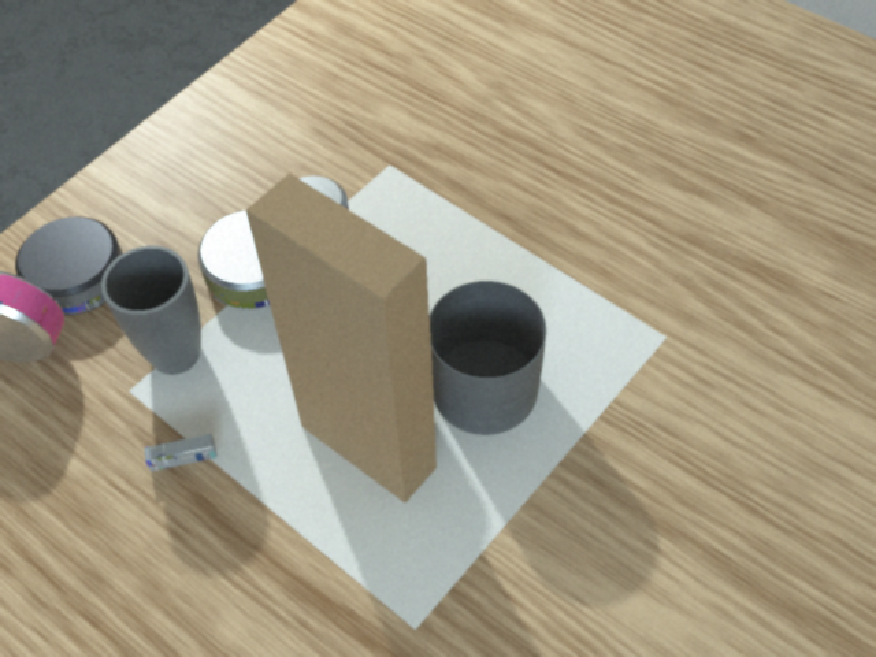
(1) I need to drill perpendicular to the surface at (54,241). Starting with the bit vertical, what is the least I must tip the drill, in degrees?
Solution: 0
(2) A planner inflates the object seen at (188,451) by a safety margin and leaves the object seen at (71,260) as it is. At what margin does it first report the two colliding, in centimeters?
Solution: 15.3
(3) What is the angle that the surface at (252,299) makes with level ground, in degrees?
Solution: 90
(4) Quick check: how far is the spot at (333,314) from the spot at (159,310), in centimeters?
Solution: 19.4
